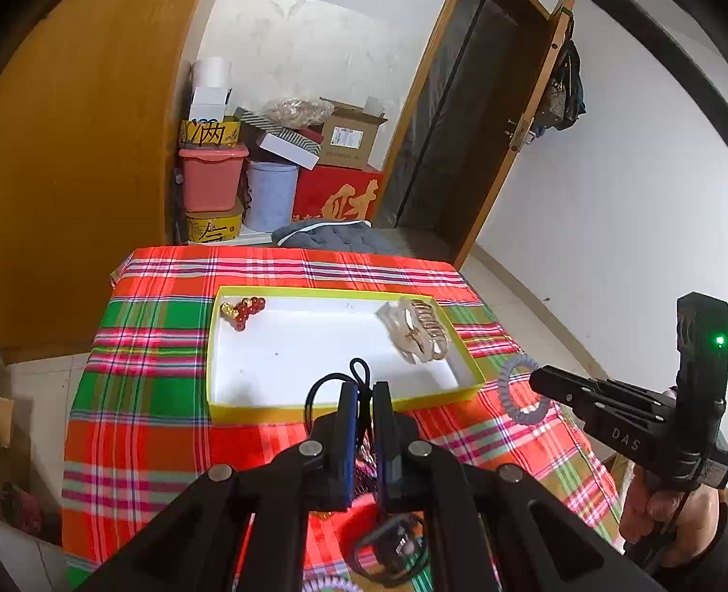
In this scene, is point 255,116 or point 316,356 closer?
point 316,356

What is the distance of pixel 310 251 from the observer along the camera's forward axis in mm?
467

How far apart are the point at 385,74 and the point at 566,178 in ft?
4.091

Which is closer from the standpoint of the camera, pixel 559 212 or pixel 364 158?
pixel 364 158

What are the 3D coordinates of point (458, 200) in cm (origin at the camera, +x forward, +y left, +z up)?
(202.0, -69.2, 71.2)

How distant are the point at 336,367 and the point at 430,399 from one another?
0.102 metres

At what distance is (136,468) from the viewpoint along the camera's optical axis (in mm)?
148

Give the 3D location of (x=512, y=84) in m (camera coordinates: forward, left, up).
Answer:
(1.412, -0.984, 1.446)

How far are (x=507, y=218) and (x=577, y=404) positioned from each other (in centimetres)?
202.8

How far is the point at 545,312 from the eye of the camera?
1.659 meters

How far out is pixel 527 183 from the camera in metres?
1.673

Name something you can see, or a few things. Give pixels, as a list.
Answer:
- black cord bracelet (339, 386)

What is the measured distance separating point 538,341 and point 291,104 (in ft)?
5.557

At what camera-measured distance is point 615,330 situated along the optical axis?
4.061 ft

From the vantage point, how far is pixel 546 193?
1.562 metres

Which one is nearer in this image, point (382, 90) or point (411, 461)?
point (411, 461)

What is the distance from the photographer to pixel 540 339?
1520mm

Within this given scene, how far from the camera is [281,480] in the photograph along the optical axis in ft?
0.197
